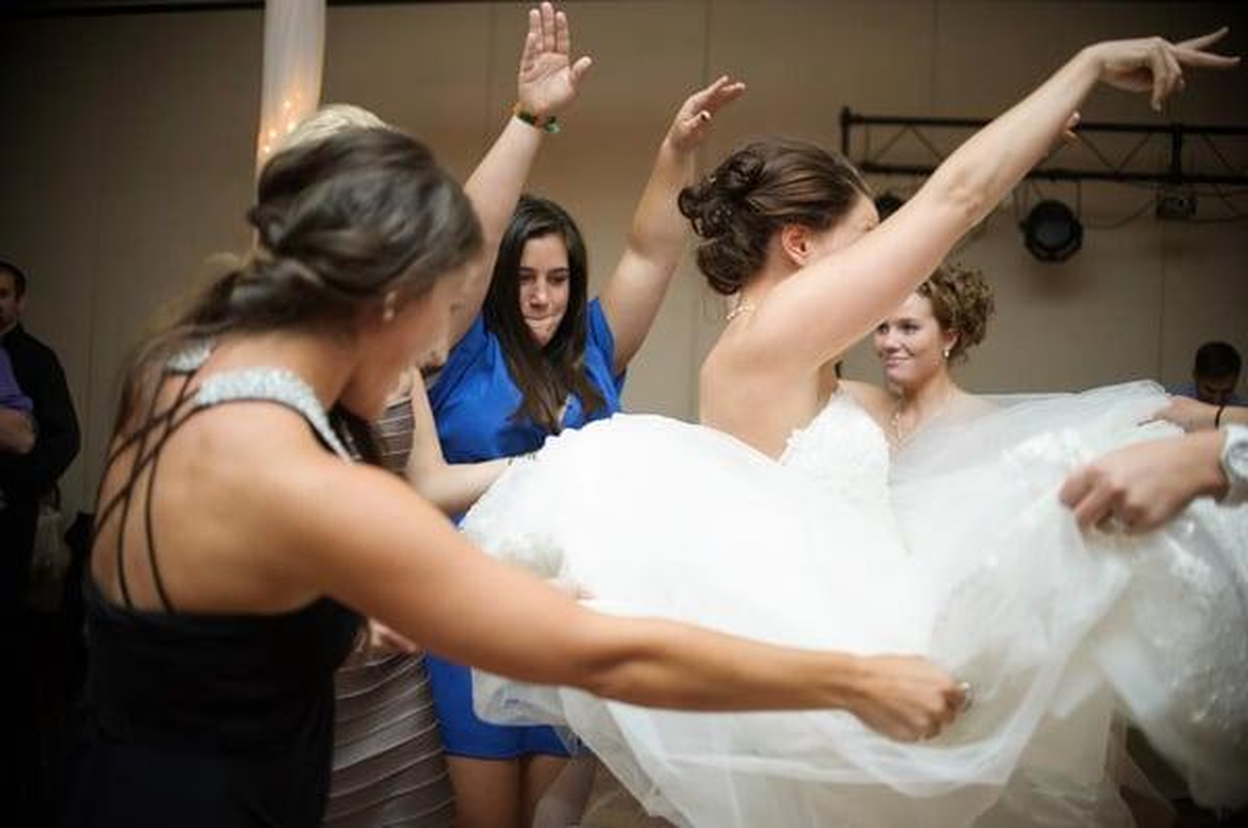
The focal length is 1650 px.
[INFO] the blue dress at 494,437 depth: 279 cm
